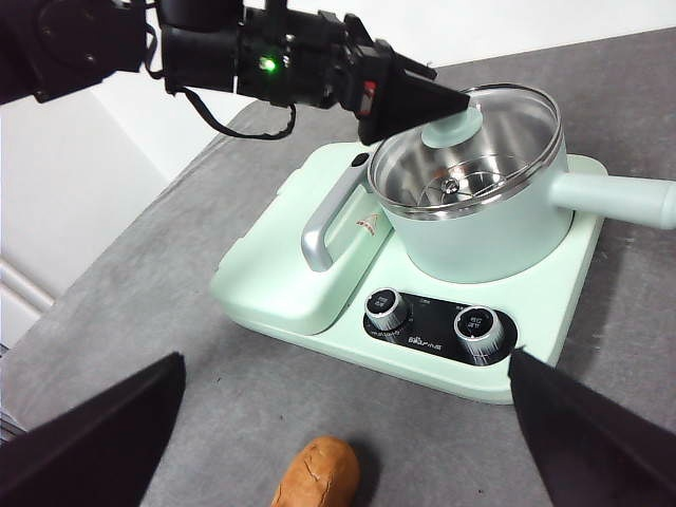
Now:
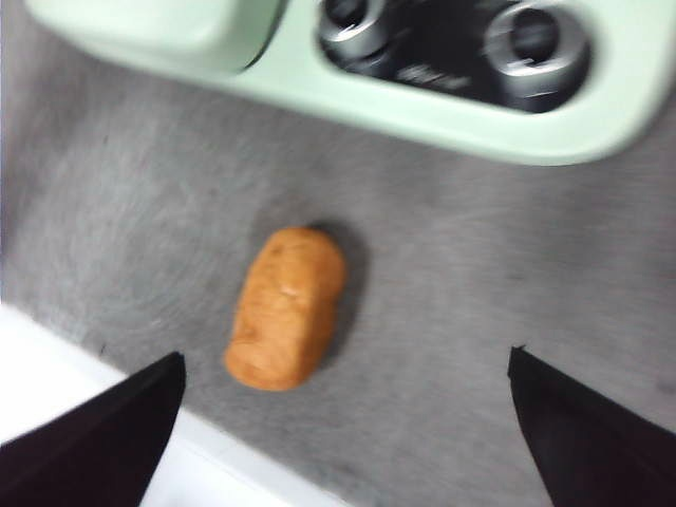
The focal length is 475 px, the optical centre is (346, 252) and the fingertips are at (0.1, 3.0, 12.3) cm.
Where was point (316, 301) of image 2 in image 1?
[333, 485]
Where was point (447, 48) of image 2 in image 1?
[434, 328]
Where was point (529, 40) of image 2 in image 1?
[476, 324]
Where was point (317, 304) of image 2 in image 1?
[333, 488]
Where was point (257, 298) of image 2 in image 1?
[293, 477]
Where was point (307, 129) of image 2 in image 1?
[353, 377]
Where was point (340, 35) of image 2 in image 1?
[376, 316]
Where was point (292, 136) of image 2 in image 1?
[342, 381]
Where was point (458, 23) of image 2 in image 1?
[440, 315]
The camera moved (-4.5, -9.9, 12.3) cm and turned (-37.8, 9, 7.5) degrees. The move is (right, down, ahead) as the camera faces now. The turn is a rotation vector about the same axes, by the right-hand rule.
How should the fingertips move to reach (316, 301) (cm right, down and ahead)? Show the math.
Same point in image 1: (333, 485)
Lens distortion: small
Corrected for the turn = (333, 485) rotated by (37.8, -9, -7.5) degrees = (268, 160)
Shift in y = 160 - 301 = -141 px
Pixels from centre = 160 - 252 = -92 px
Depth = (focal length · move down - pixels from centre · move ahead) / shift = (475 · (-9.9) - (-92) · 12.3) / (-141) = (-4702.5 - (-1131.6)) / (-141) = -3570.9 / (-141) = 25.3 cm
Right of the camera = (x - centre x) · depth / focal length = (316 - 346) · 25.3 / 475 = -1.6 cm
Down from the camera = (y - centre y) · depth / focal length = (301 - 252) · 25.3 / 475 = 2.6 cm
Offset = (right, down, depth) - fingertips = (-1.6, 2.6, 25.3) - (0.1, 3.0, 12.3) = (-1.7, -0.4, 13.0) cm
Would closing now pinch that exact spot? no
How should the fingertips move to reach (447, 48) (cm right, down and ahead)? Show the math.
Same point in image 1: (434, 328)
Lens distortion: small
Corrected for the turn = (434, 328) rotated by (37.8, -9, -7.5) degrees = (349, -15)
Shift in x = 349 - 447 = -98 px
Pixels from centre = 349 - 346 = 3 px
Depth = (focal length · move right - pixels from centre · move ahead) / shift = (475 · (-4.5) - 3 · 12.3) / (-98) = (-2137.5 - 36.9) / (-98) = -2174.4 / (-98) = 22.2 cm
Right of the camera = (x - centre x) · depth / focal length = (447 - 346) · 22.2 / 475 = 4.7 cm
Down from the camera = (y - centre y) · depth / focal length = (48 - 252) · 22.2 / 475 = -9.5 cm
Offset = (right, down, depth) - fingertips = (4.7, -9.5, 22.2) - (0.1, 3.0, 12.3) = (4.6, -12.5, 9.9) cm
Would closing now pinch that exact spot? no
